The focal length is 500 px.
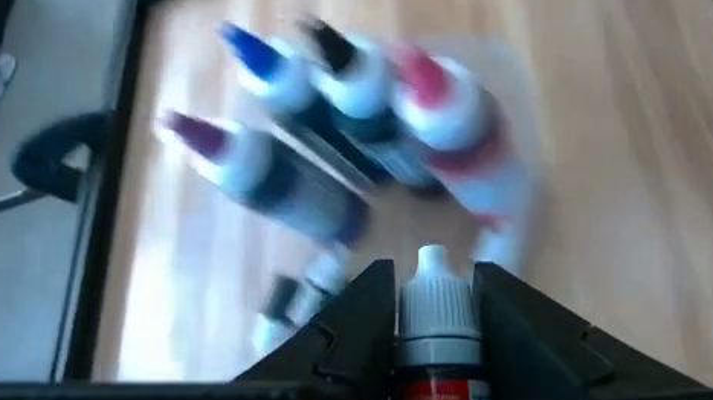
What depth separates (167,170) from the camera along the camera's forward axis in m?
0.421

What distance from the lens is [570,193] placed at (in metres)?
0.240

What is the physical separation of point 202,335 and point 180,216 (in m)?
0.101

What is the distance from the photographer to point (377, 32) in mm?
355

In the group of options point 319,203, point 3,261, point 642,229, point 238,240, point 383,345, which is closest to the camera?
point 383,345

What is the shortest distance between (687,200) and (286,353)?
21.5 cm

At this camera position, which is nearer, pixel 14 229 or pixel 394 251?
pixel 394 251

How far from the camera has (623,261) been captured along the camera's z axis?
21.5 cm

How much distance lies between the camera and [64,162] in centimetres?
46.5

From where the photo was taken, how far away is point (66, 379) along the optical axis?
362 millimetres

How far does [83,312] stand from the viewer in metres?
0.391

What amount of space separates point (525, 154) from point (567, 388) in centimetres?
21.5

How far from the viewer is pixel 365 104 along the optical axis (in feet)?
0.629

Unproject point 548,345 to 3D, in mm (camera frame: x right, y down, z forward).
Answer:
(27, 21, 67)

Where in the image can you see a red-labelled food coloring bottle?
(431, 365)

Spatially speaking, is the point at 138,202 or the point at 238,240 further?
the point at 138,202

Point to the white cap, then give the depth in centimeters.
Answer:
(431, 281), 9.2 centimeters

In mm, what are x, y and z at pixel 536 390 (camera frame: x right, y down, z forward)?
(27, 28, 71)

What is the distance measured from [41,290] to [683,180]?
2.027 metres
